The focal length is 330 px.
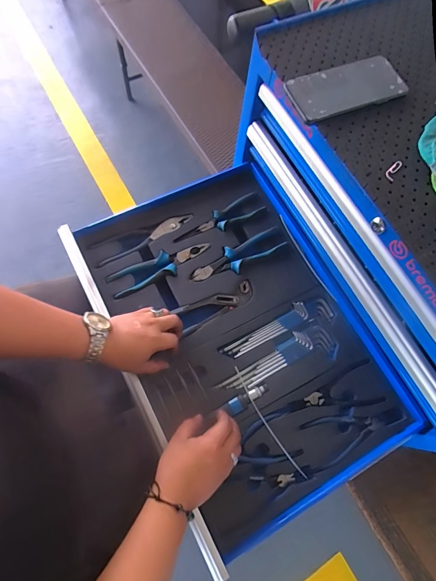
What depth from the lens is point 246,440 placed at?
523 millimetres

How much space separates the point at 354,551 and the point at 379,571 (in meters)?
0.095

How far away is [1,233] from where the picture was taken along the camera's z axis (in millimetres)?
1457

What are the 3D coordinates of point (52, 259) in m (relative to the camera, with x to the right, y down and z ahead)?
(-0.736, -0.138, 1.457)

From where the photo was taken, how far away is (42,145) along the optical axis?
161.1 centimetres

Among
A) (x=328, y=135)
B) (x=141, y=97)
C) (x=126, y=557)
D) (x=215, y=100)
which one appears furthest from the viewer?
(x=141, y=97)

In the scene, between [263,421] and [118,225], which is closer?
[263,421]

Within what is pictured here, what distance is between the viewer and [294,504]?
48.8 centimetres

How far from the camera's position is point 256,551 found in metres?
1.139

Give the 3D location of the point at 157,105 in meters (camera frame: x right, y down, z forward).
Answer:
(-0.299, -0.911, 1.626)

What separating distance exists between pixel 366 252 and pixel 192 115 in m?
1.188

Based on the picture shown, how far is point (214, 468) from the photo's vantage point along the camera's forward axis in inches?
16.70

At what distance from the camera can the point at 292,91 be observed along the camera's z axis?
44.1 centimetres

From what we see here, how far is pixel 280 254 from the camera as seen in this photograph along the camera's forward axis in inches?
24.73

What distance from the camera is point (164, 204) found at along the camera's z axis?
2.177 feet

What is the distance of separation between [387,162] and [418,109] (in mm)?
108

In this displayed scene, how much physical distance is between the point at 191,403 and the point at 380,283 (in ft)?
1.217

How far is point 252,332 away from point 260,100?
39.9 centimetres

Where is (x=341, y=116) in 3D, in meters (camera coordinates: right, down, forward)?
(0.164, -0.231, 0.437)

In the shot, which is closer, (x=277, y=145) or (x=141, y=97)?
(x=277, y=145)

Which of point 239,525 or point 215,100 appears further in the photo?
point 215,100

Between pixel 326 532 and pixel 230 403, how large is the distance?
95.4 centimetres

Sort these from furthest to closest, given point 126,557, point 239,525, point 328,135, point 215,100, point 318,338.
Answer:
1. point 215,100
2. point 318,338
3. point 239,525
4. point 328,135
5. point 126,557
